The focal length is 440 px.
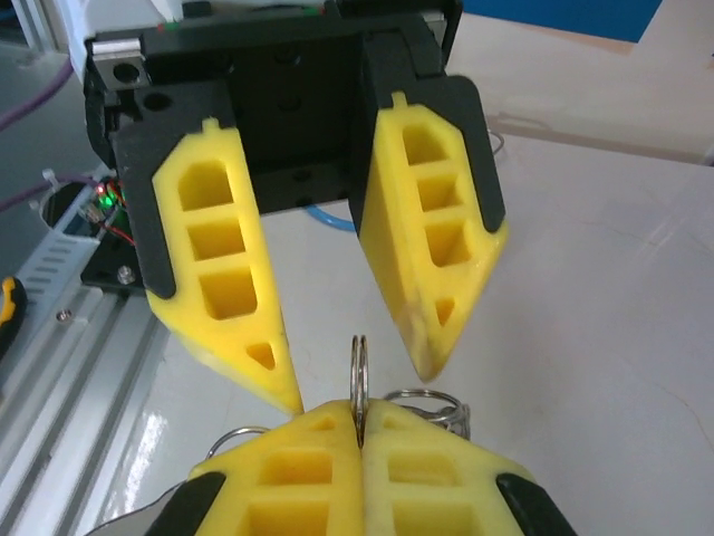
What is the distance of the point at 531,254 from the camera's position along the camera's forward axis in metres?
0.447

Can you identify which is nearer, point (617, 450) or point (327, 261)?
point (617, 450)

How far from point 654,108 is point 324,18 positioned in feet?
2.370

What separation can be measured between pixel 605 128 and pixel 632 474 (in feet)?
1.804

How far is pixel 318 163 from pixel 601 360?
0.334 m

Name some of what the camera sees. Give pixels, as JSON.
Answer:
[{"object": "keyring", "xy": [359, 363]}]

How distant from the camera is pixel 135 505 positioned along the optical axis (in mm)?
246

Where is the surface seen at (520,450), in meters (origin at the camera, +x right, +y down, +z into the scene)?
(0.115, 0.126, 0.302)

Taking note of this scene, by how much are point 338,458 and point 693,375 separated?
423mm

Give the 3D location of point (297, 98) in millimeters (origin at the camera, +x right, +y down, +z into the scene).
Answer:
(-16, -46, 119)

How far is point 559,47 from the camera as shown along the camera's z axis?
23.12 inches

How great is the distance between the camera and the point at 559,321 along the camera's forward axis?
38.9cm

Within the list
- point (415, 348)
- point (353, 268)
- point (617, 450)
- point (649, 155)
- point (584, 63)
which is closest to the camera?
point (415, 348)

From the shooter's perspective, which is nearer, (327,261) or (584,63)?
(327,261)

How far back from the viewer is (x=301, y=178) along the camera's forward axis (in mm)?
144

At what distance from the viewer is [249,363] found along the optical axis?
0.295ft

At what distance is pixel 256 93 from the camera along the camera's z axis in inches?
4.47

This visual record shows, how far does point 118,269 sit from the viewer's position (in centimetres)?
34.3
